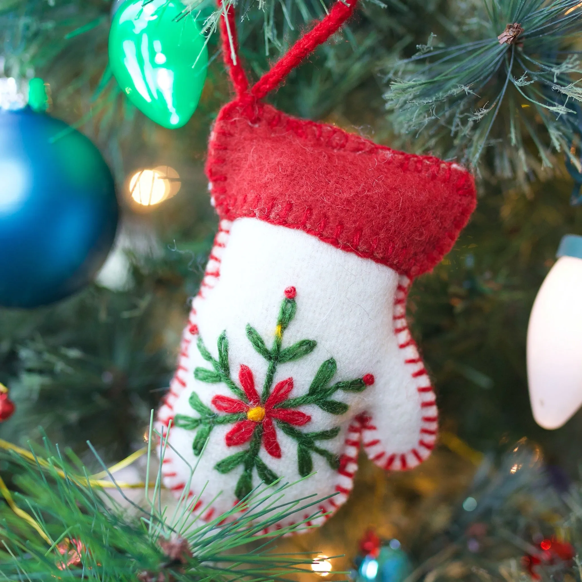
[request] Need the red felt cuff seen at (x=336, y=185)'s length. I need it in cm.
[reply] Approximately 8 centimeters.
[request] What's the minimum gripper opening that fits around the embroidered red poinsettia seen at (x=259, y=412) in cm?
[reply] Approximately 3 centimeters.
